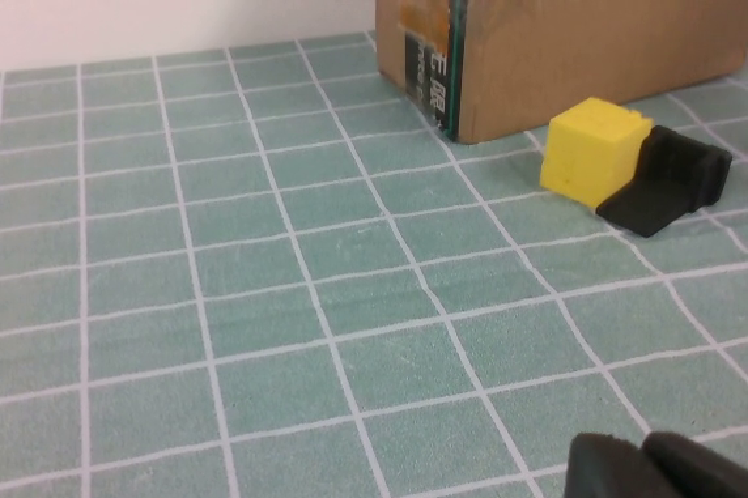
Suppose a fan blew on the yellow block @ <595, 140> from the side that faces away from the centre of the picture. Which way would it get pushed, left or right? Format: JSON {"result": "left"}
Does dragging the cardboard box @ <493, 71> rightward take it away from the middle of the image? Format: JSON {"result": "yes"}
